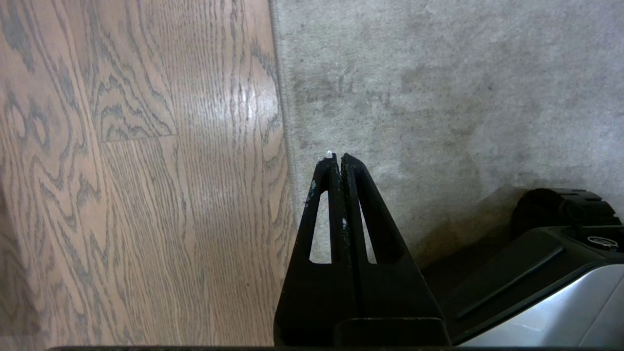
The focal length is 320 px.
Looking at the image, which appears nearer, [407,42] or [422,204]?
[407,42]

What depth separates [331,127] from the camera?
0.47 meters

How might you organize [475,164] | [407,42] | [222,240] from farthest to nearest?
[222,240] → [475,164] → [407,42]

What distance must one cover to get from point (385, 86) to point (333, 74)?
7.6cm

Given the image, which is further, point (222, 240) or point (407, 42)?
point (222, 240)

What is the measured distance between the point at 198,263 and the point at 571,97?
2.029ft

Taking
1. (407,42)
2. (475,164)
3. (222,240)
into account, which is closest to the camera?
(407,42)

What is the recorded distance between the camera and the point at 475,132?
0.47 meters

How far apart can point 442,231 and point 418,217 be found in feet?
0.15

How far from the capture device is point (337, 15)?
1.426ft

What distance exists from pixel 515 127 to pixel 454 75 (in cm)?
12.0

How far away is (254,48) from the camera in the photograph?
45.0 cm

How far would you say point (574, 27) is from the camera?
435 millimetres

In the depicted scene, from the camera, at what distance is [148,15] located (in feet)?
1.45

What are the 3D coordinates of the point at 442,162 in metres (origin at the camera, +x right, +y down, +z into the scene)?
(0.194, -0.026, 0.481)

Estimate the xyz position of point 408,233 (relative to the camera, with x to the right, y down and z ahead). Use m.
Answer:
(0.150, 0.085, 0.509)

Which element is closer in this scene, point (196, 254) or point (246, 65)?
point (246, 65)

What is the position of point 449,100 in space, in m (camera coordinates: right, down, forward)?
(0.195, -0.113, 0.460)

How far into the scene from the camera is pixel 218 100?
1.530 feet

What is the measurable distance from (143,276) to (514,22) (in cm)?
68.4

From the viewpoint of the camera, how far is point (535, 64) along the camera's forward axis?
44.6cm

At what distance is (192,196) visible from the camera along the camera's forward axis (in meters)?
0.50

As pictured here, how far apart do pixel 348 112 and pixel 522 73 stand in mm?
248
